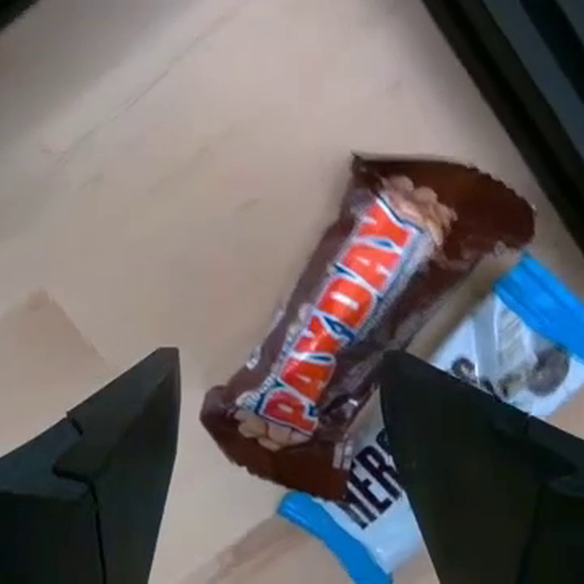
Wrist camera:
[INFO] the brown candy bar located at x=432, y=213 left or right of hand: Right.
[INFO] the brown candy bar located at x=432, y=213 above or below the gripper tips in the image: Above.
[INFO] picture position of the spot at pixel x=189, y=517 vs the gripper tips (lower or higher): Lower.
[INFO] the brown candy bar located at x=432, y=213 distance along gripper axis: 21 mm.
